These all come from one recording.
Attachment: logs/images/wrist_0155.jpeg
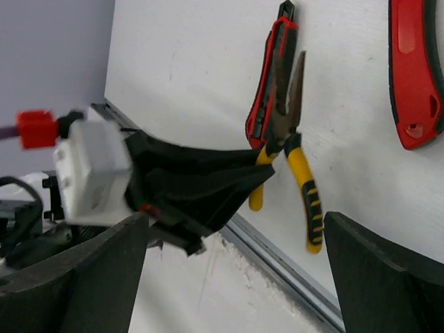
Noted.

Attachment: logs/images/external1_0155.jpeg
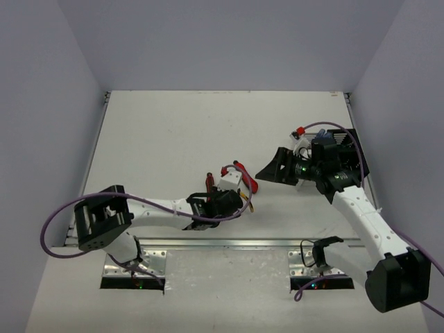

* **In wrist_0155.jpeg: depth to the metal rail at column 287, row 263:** 37.2 cm
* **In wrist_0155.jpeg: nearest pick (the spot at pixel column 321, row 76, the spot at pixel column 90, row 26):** the spot at pixel column 321, row 76
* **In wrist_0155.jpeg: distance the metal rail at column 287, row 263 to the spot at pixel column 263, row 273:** 3.7 cm
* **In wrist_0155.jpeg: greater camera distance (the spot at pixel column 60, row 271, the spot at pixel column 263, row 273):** the spot at pixel column 263, row 273
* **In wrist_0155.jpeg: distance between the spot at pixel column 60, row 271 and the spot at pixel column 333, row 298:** 30.4 cm
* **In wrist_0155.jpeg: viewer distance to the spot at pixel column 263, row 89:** 36.2 cm
